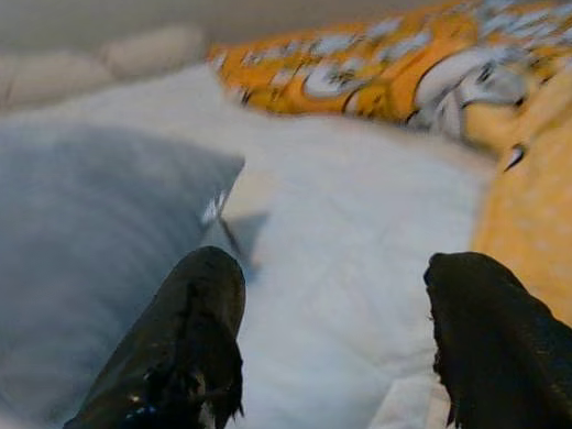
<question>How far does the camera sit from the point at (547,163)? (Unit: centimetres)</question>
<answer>38.3 cm.</answer>
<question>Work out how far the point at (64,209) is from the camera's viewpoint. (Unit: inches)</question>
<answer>11.3 in.</answer>
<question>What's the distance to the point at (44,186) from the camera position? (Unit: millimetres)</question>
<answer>294 mm.</answer>
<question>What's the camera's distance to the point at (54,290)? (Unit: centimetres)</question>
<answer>25.8 cm.</answer>
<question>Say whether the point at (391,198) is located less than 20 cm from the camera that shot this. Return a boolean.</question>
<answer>False</answer>
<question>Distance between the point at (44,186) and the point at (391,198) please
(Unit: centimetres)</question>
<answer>31.3 cm.</answer>
